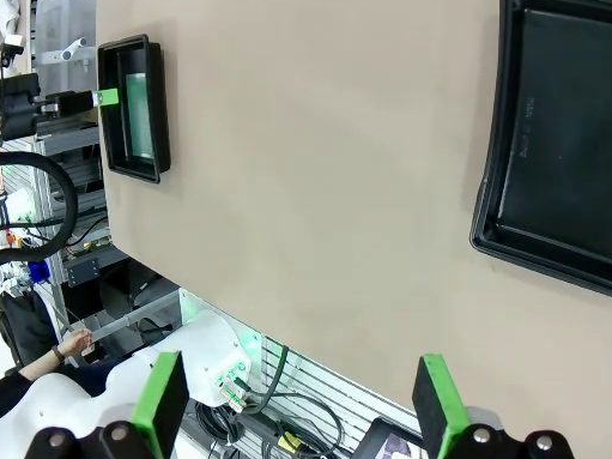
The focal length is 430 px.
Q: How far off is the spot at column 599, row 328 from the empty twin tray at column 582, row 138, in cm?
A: 14.7cm
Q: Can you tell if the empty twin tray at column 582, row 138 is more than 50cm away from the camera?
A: no
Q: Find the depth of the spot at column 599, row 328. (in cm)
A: 27.3cm
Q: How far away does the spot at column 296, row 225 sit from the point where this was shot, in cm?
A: 43.8cm
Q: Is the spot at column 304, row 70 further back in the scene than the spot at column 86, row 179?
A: no
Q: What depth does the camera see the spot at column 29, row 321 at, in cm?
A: 147.9cm
